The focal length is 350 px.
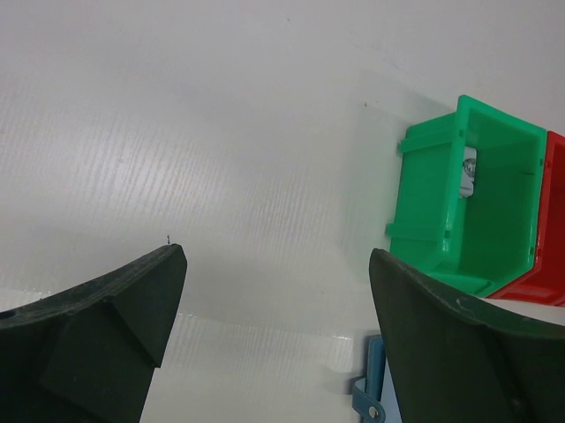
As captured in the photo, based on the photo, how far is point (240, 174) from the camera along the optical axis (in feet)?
0.991

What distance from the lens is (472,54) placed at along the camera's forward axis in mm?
409

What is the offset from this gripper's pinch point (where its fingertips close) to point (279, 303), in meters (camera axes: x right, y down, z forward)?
(-0.002, 0.065, 0.165)

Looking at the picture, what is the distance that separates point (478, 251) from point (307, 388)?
0.234 meters

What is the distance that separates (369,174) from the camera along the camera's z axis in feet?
1.154

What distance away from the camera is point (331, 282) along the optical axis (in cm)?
33.5

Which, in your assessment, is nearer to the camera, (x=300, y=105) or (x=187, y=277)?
(x=187, y=277)

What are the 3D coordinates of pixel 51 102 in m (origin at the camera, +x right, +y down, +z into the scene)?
(-0.172, -0.082, 0.250)

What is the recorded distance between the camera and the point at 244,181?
0.303 metres

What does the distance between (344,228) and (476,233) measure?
6.32 inches

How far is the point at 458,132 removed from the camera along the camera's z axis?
0.295 m

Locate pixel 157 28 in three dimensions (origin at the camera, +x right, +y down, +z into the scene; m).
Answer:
(-0.105, -0.152, 0.278)

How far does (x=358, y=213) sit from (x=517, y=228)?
15.9 cm

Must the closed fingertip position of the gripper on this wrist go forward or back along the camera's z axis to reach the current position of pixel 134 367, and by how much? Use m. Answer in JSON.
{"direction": "back", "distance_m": 0.048}

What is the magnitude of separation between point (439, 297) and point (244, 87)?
26.5cm

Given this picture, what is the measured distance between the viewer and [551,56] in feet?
1.526

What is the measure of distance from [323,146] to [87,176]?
7.99 inches

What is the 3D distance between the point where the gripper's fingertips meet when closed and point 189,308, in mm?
167

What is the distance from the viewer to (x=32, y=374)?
0.062 m

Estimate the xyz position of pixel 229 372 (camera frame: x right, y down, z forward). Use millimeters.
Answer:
(-49, 136, 297)

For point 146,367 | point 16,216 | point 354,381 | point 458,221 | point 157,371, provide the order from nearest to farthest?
point 146,367, point 16,216, point 157,371, point 354,381, point 458,221

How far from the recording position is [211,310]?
29.2cm

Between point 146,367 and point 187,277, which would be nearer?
point 146,367

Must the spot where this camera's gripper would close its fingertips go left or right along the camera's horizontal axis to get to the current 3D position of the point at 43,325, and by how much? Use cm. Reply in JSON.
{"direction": "left", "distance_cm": 4.1}

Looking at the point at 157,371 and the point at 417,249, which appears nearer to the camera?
the point at 157,371

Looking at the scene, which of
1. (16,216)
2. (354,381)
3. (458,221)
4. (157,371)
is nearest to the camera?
(16,216)

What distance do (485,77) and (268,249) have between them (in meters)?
0.344
